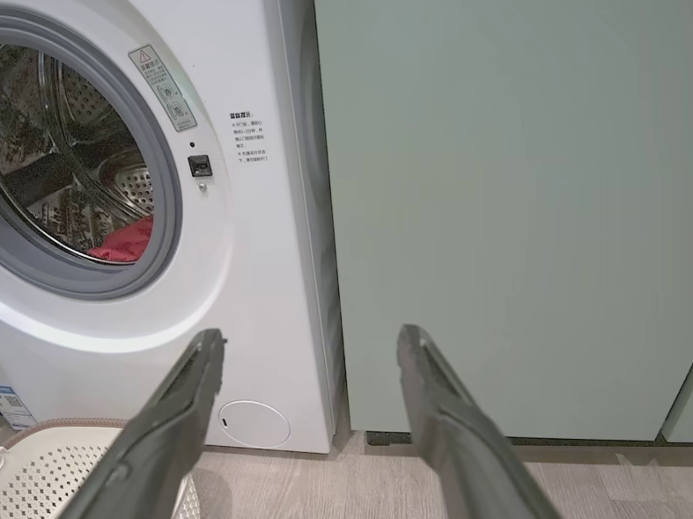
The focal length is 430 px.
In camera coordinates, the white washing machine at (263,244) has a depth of 471mm.
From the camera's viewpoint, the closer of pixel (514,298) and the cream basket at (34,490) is pixel (514,298).
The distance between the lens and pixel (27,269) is 545mm.
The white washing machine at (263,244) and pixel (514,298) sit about 284mm from each other.
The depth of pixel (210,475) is 661mm.
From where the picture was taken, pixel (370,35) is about 367mm away.
